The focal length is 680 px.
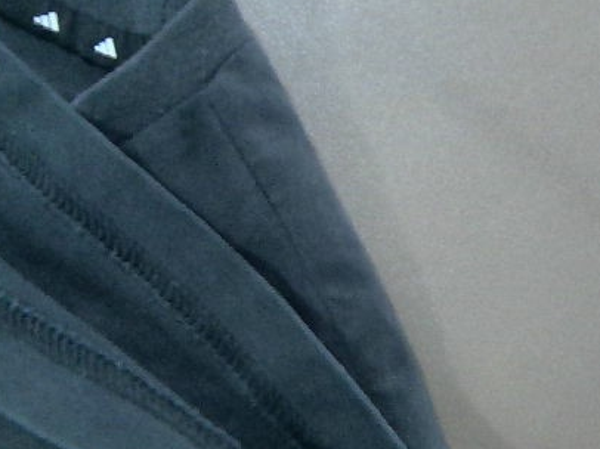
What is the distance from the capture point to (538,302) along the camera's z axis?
15.6 centimetres

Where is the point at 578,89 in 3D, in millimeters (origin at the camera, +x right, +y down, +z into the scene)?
(66, -32, 162)

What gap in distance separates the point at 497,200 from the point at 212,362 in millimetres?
78

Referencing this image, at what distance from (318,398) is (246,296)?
0.03 metres

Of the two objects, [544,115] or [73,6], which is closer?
[544,115]

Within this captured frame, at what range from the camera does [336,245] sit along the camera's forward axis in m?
0.16

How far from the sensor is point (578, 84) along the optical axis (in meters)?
0.16

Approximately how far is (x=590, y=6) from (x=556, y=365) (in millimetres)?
86

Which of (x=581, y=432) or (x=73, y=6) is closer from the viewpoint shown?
(x=581, y=432)

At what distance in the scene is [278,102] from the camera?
0.17 meters

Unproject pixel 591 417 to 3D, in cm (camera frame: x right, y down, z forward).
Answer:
(6.6, 4.4, 15.0)

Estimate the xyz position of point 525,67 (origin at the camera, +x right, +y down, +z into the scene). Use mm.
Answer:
(54, -38, 165)

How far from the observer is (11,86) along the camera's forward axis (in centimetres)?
17.9

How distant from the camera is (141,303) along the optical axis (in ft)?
0.54

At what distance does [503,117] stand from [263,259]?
2.63 inches

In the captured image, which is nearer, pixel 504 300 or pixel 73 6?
pixel 504 300

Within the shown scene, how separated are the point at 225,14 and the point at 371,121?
0.04 metres

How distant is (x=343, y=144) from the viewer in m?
0.17

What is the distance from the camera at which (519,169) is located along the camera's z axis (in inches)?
6.34

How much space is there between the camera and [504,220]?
0.16 m

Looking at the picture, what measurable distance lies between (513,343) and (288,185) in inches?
2.54
